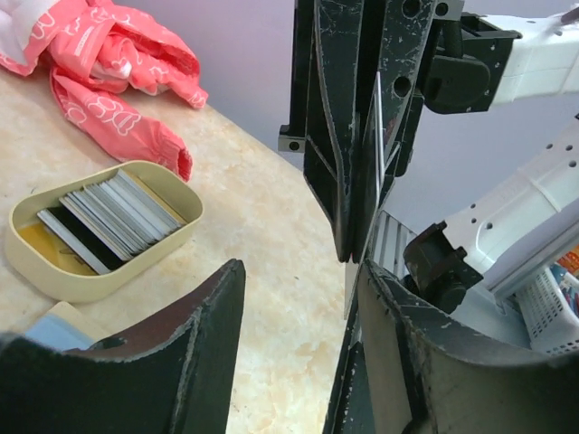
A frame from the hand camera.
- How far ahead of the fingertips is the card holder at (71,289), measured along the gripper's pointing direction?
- In the pointing direction, the distance still to close between the jaws and the card holder at (71,289) is 7 cm.
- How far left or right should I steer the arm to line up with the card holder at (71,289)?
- For the fingers to line up with the card holder at (71,289), the hand should shift 18 cm to the left.
